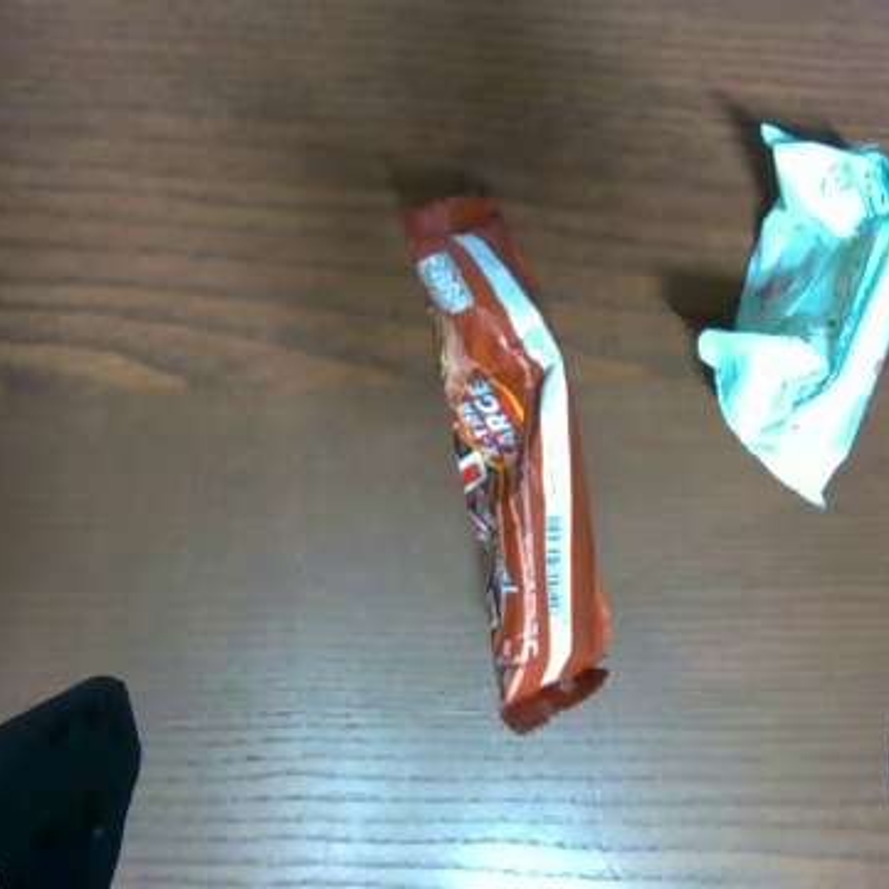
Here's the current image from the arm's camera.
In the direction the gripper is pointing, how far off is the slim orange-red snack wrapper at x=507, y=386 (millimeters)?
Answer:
169
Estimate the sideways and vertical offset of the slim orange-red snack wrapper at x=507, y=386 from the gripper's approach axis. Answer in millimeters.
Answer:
left: 1 / down: 24
